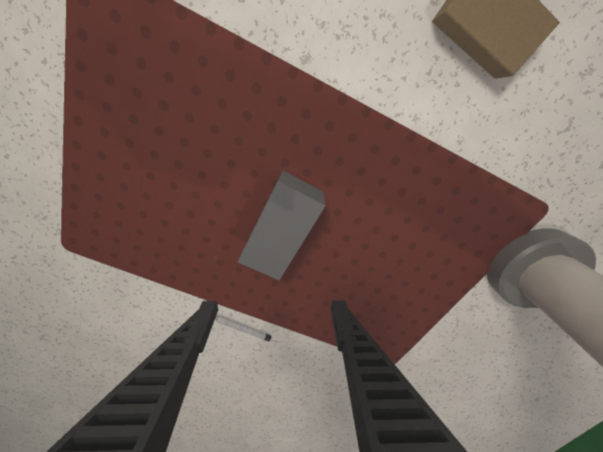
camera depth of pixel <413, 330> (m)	0.318
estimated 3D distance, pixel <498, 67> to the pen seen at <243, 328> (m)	0.362
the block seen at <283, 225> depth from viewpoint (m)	0.215
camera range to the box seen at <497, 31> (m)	0.167
